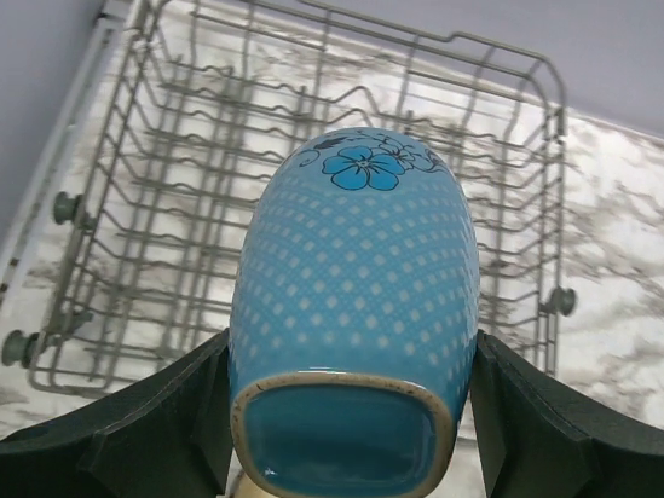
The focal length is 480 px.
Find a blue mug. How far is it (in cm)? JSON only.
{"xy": [354, 319], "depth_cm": 10.6}
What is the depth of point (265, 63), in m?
0.562
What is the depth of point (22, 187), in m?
0.481
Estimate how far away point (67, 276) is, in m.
0.392
